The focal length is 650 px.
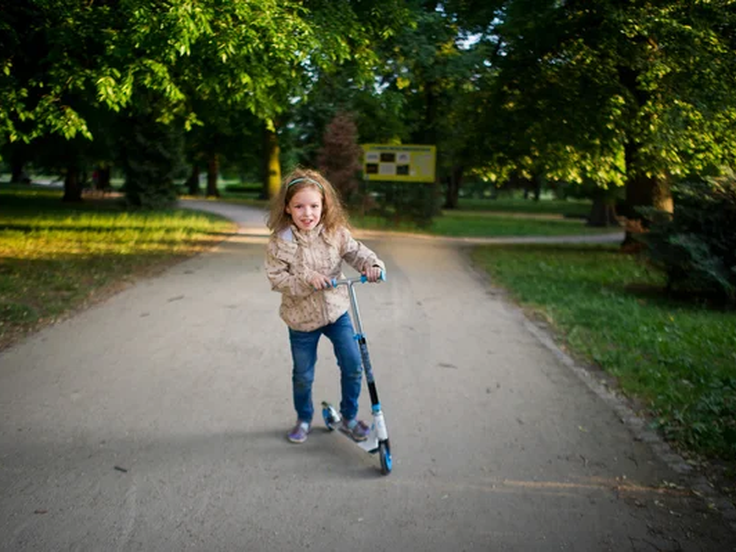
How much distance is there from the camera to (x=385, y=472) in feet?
12.2

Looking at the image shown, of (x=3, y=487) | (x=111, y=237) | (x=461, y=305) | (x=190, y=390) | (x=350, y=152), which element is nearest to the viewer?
(x=3, y=487)

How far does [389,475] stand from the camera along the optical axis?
3.73 meters

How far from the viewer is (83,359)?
578 centimetres

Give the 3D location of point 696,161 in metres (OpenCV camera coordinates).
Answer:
(7.23, -2.53, 14.35)

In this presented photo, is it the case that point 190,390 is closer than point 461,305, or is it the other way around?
point 190,390

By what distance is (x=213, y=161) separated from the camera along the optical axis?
42061 mm

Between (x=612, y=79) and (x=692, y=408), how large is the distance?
11259 mm

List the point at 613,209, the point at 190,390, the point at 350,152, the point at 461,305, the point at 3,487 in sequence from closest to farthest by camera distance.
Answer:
the point at 3,487 → the point at 190,390 → the point at 461,305 → the point at 350,152 → the point at 613,209

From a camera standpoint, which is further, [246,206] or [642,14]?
[246,206]

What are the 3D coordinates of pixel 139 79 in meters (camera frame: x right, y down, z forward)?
(-2.92, -2.50, 8.26)

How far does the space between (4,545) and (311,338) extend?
191 cm

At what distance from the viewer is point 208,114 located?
1381 centimetres

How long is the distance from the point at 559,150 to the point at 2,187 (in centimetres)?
4217

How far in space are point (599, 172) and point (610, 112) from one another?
2451mm

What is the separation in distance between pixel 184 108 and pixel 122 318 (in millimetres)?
8029

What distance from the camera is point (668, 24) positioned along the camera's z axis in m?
12.2

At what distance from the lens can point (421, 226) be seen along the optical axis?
2173cm

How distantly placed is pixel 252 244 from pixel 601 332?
394 inches

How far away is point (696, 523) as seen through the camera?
3.30 m

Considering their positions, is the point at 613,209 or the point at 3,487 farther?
the point at 613,209

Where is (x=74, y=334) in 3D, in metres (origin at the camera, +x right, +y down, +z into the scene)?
(-3.02, 0.60, 6.64)

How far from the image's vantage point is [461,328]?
24.6ft
